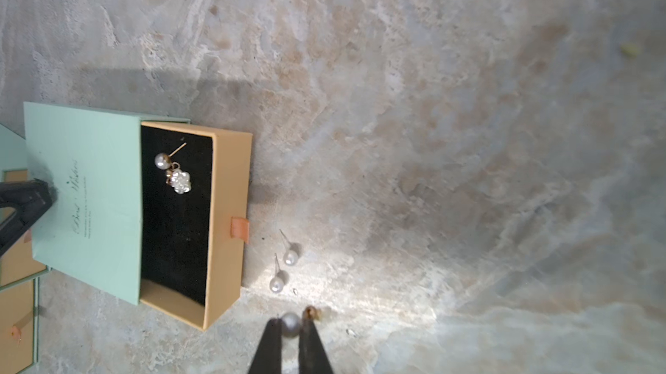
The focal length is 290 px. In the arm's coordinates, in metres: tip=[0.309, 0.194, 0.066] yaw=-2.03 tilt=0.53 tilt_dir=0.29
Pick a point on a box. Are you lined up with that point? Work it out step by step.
Box: pixel (126, 216)
Where the gripper would land: (334, 271)
Offset right in the image ≈ -0.101 m
Offset up in the image ≈ 0.025 m
Image right, in the arm's axes = (cos(yaw), sin(yaw)) = (cos(-2.03), sin(-2.03)) = (-0.443, -0.896)
Image up, in the arm's axes = (-sin(yaw), cos(yaw)) = (0.896, -0.443)
Move = offset right × image right + offset up × image up = -0.101 × (-0.443, -0.896) + 0.025 × (0.896, -0.443) = (0.067, 0.079) m
New position = tip + move = (0.309, 0.194) + (0.067, 0.079) = (0.376, 0.273) m
Length of the move = √(0.067² + 0.079²) = 0.104 m
Lined up (within 0.02 m)? 0.104 ≥ 0.02, so no
